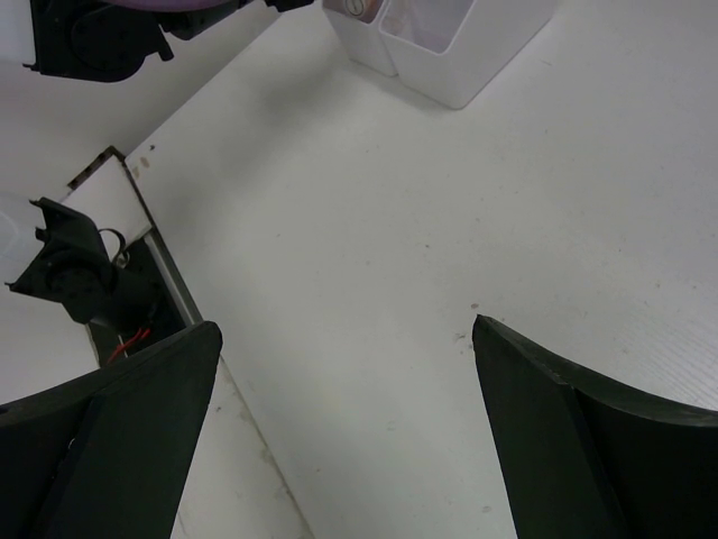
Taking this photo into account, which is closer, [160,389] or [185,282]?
[160,389]

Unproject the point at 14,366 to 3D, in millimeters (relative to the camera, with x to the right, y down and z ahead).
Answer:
(-434, 117, 548)

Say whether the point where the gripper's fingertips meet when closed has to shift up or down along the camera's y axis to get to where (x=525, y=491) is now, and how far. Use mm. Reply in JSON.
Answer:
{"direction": "down", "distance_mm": 32}

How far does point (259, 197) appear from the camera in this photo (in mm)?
499

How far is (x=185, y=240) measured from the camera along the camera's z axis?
51.8 centimetres

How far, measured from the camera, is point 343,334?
0.386 meters

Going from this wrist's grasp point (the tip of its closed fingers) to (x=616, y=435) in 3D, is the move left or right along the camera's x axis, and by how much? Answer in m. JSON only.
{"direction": "right", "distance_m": 0.043}

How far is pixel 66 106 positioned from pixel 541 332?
66.7 cm

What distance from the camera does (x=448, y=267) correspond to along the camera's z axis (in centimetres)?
37.2

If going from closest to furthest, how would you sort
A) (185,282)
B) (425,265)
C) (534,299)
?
(534,299), (425,265), (185,282)

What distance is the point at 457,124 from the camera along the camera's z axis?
0.432 m

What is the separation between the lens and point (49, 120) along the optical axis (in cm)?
60.6

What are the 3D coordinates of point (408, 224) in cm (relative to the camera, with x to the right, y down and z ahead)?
(4.4, -4.4, 40.6)

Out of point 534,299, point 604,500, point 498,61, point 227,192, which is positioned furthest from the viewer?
point 227,192

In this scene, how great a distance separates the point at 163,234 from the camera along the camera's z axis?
541mm

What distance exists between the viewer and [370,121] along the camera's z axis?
18.85 inches

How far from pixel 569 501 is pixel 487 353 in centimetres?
5.4

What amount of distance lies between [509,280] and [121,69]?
1.059 feet

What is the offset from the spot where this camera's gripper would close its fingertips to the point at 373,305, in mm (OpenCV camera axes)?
(16, 10, 236)

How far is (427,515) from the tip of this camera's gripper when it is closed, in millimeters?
219

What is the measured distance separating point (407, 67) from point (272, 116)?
192 mm

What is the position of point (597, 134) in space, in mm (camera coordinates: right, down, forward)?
(198, -116, 368)

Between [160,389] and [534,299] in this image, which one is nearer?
[160,389]

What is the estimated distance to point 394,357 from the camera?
0.359 meters

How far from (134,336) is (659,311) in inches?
18.82

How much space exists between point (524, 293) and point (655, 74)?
0.732 ft

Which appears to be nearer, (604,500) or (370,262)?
(604,500)
